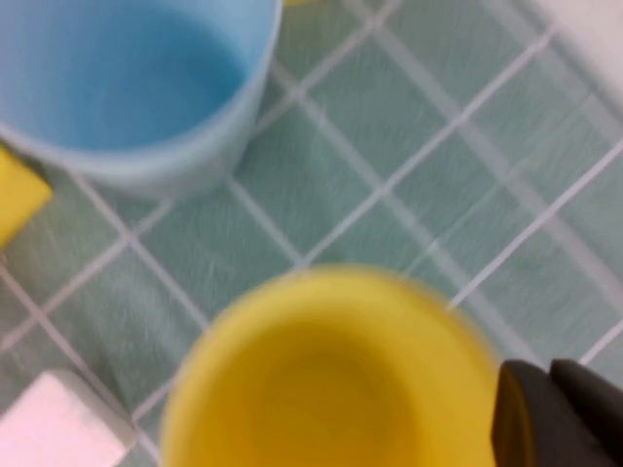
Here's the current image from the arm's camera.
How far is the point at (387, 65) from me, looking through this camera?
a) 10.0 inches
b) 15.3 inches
a
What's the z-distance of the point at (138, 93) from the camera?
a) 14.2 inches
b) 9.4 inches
b
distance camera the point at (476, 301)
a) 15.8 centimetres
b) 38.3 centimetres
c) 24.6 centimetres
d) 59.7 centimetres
c
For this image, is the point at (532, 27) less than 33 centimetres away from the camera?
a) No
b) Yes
b
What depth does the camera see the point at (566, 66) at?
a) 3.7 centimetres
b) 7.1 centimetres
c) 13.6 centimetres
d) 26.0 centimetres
d
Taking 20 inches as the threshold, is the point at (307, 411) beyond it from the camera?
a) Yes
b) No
b
